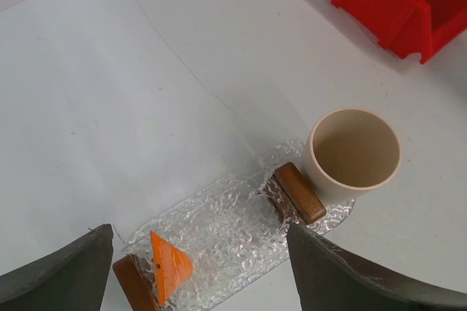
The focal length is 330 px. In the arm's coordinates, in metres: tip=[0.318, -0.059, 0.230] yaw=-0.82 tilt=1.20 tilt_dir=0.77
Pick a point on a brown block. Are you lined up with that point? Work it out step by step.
Brown block: pixel (133, 289)
Where the gripper would land if lowered vertically: (213, 264)
Offset right in the image ≈ -0.066 m
Offset up in the image ≈ -0.026 m
Image right, in the arm's axes = (cos(yaw), sin(yaw)) = (cos(-0.82), sin(-0.82)) = (0.682, -0.731)
Image up, in the arm's axes = (-sin(yaw), cos(yaw)) = (0.731, 0.682)
Move = offset right × image right + offset up × image up = -0.066 × (0.682, -0.731) + (-0.026) × (0.731, 0.682) = (-0.064, 0.031) m
New position = tip + move = (0.318, -0.059) + (-0.064, 0.031) = (0.254, -0.028) m
Distance to move = √((-0.064)² + 0.031²) = 0.071 m
Lined up (within 0.02 m)? 0.071 ≥ 0.02, so no
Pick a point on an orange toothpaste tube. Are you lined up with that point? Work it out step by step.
Orange toothpaste tube: pixel (169, 267)
Where the gripper would land if lowered vertically: (213, 264)
Offset right in the image ≈ -0.026 m
Offset up in the image ≈ -0.013 m
Image right, in the arm's axes = (cos(yaw), sin(yaw)) = (cos(-0.82), sin(-0.82)) = (0.682, -0.731)
Image up, in the arm's axes = (-sin(yaw), cos(yaw)) = (0.731, 0.682)
Move = offset right × image right + offset up × image up = -0.026 × (0.682, -0.731) + (-0.013) × (0.731, 0.682) = (-0.027, 0.010) m
New position = tip + move = (0.318, -0.059) + (-0.027, 0.010) = (0.291, -0.049) m
Distance to move = √((-0.027)² + 0.010²) = 0.029 m
Lined up (within 0.02 m)? 0.029 ≥ 0.02, so no
